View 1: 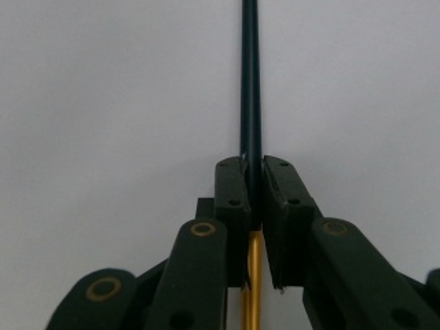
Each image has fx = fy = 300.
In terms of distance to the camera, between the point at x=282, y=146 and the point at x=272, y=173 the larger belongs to the point at x=282, y=146.
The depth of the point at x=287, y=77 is 0.111 meters.
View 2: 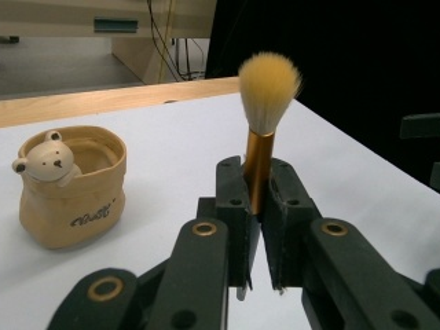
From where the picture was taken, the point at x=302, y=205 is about 0.078 meters away.
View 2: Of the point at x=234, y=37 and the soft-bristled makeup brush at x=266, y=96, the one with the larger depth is the point at x=234, y=37.
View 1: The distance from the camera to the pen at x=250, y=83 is 0.109 meters.
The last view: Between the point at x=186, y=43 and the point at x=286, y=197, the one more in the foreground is the point at x=286, y=197.
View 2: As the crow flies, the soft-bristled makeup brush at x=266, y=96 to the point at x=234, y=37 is 1.504 meters.
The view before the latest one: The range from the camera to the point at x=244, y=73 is 0.111 meters.
